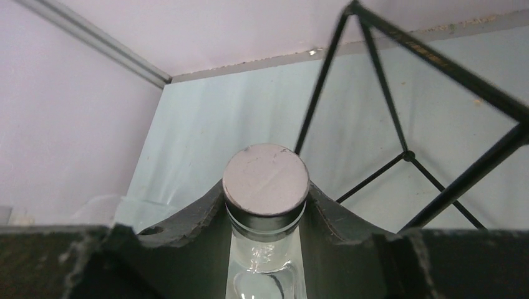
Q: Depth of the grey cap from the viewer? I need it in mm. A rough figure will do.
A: About 108 mm from the camera.
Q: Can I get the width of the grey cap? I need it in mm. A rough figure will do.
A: About 34 mm.
